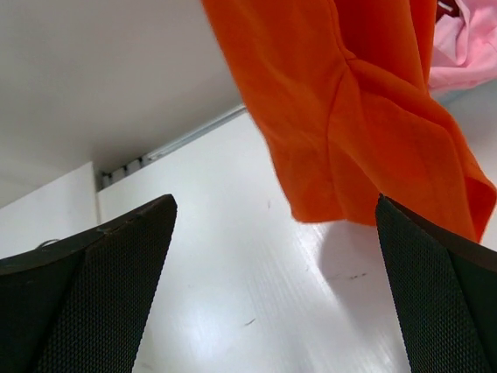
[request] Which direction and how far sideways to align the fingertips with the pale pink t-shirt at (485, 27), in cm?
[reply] The sideways correction needed to align the end effector with the pale pink t-shirt at (485, 27) is 21cm to the right.
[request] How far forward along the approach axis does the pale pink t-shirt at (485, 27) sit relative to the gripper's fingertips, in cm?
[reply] In the gripper's forward direction, the gap from the tips to the pale pink t-shirt at (485, 27) measures 25cm.
